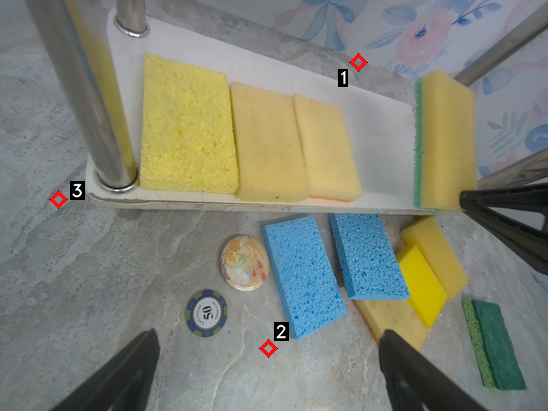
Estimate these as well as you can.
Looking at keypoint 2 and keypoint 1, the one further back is keypoint 1.
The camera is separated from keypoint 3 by 21 centimetres.
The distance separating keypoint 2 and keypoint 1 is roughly 59 centimetres.
